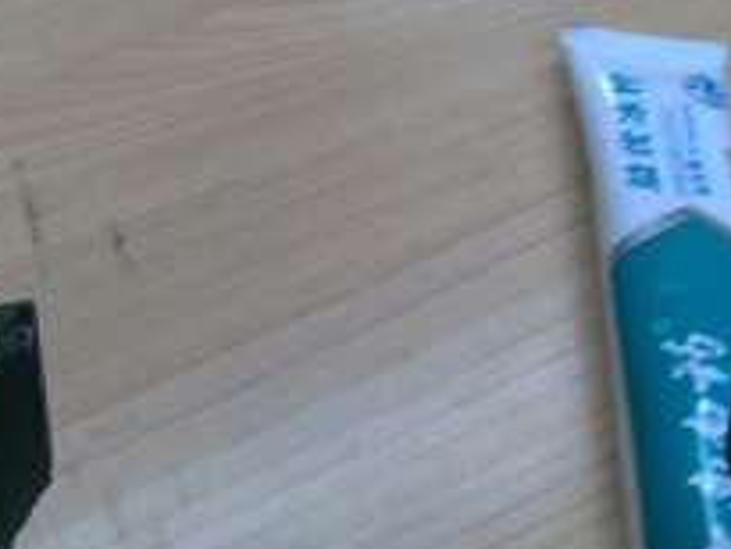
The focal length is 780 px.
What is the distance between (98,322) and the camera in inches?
7.62

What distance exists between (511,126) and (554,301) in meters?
0.053

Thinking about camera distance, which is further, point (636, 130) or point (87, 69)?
point (87, 69)

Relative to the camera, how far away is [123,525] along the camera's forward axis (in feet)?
0.562

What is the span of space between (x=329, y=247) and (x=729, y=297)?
0.093 metres

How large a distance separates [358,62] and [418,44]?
1.9cm

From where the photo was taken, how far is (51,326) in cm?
19.3

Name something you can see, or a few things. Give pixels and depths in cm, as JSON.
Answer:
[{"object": "tube", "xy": [697, 379], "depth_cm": 16.2}]

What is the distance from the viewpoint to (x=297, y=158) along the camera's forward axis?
0.215 metres

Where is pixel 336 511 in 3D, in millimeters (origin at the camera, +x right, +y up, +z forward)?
(-7, -53, 173)

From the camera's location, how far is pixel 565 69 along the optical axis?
0.227 metres

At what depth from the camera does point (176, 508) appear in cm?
17.3

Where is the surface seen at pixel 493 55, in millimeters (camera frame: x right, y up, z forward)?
(37, 64, 230)

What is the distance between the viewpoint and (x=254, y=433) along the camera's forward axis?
0.181m

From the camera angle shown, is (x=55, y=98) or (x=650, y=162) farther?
(x=55, y=98)

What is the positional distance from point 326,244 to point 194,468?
0.217ft

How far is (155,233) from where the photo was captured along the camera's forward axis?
20.5 cm

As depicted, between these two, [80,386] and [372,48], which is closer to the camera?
[80,386]
